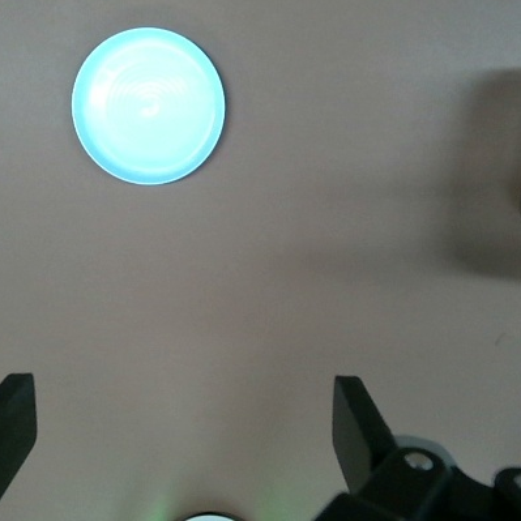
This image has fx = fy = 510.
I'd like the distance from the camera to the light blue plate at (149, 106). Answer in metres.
0.615
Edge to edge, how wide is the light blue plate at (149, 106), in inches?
7.2
